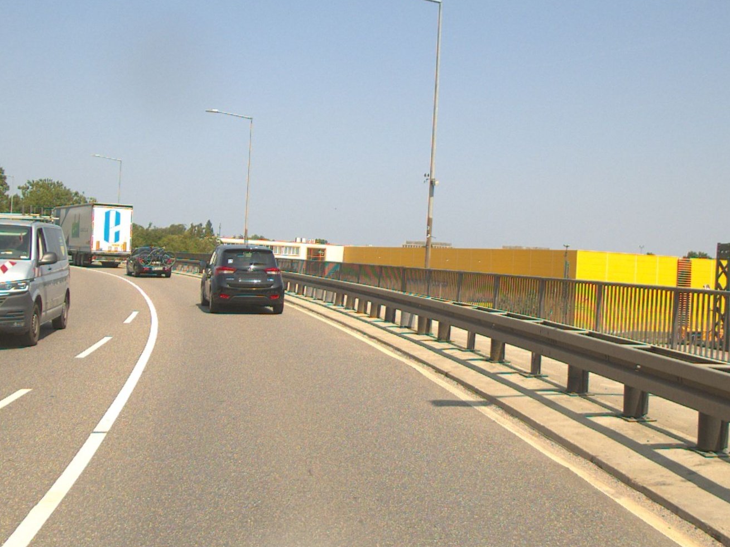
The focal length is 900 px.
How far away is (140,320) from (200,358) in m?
6.84

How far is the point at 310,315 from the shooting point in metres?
21.0

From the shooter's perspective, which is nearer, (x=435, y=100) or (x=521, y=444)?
(x=521, y=444)

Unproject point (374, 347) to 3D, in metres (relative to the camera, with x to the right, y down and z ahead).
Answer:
(0.14, 1.10, 14.14)

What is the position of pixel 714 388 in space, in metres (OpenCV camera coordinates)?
(2.34, 0.73, 6.19)

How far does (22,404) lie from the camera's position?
8407 mm

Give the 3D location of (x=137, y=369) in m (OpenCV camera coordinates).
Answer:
(-2.80, 1.12, 10.99)

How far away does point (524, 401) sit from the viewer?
8650mm

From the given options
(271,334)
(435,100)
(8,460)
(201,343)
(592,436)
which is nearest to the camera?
(8,460)

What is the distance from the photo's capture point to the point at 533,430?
25.1ft

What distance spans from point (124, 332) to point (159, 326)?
1468 mm

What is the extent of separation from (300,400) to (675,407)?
350 centimetres

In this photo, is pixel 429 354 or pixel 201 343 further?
pixel 201 343

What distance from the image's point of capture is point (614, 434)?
7.13 meters

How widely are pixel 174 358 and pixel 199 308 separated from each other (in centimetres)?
1070

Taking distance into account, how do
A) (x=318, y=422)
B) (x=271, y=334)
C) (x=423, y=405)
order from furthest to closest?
(x=271, y=334), (x=423, y=405), (x=318, y=422)

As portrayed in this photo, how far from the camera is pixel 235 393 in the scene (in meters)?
9.34

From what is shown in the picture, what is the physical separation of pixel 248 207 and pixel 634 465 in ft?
149

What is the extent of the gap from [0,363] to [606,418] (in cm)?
776

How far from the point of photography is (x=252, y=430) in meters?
7.35

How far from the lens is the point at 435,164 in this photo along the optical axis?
1034 inches

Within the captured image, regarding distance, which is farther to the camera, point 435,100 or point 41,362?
point 435,100

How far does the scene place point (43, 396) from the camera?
8.90m
